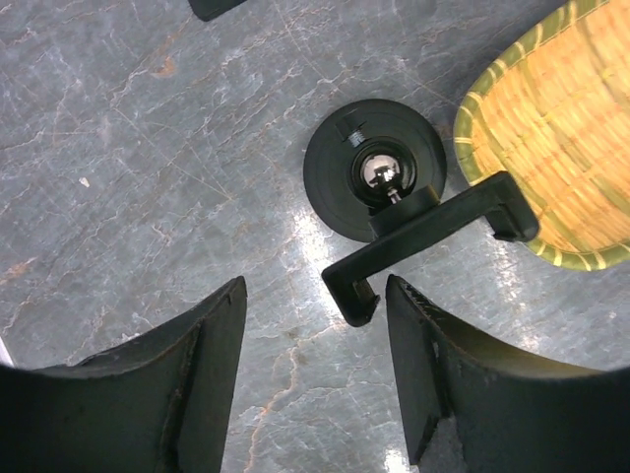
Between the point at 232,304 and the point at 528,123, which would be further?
the point at 528,123

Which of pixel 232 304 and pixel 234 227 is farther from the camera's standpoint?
pixel 234 227

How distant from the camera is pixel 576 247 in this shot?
10.94 inches

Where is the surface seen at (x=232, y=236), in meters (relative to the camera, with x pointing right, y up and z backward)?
(-0.076, 0.002, -0.336)

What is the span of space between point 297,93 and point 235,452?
336 mm

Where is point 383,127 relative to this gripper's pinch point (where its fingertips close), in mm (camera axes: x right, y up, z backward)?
(49, 102, -142)

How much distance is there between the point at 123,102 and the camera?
0.328 m

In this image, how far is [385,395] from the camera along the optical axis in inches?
13.50

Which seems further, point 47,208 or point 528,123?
point 47,208

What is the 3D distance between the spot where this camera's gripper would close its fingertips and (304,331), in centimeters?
20.4

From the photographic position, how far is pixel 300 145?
12.47 inches

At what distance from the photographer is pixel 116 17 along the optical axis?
1.039ft

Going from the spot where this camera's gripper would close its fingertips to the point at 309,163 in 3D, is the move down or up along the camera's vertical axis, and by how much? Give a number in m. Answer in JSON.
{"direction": "up", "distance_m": 0.077}

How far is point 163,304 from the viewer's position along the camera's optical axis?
0.354m

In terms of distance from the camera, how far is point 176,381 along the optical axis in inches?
3.02

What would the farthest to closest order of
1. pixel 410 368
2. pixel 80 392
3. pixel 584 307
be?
pixel 584 307, pixel 410 368, pixel 80 392

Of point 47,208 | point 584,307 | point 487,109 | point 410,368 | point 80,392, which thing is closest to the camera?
point 80,392

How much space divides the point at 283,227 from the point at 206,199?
0.071 metres

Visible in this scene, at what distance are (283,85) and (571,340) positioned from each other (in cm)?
31.6

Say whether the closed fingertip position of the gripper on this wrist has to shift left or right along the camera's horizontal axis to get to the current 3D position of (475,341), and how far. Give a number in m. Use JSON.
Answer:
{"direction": "right", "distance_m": 0.036}

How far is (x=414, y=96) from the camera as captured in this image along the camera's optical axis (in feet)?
0.986

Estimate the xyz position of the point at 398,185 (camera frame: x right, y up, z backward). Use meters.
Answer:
(0.029, 0.019, -0.143)

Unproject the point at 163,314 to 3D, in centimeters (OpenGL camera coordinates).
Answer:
(-14.5, -7.1, -35.5)

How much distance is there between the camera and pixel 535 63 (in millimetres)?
266

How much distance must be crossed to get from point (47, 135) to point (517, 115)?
0.392m

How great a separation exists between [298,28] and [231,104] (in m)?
0.080

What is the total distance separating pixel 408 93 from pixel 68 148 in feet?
0.975
